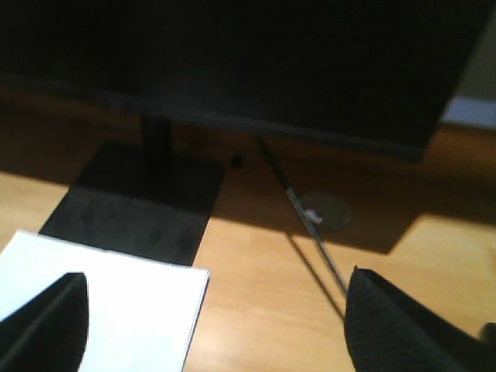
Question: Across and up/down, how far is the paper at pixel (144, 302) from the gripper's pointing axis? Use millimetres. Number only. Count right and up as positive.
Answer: [-72, -178]

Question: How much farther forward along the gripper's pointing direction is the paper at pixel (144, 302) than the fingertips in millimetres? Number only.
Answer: 257

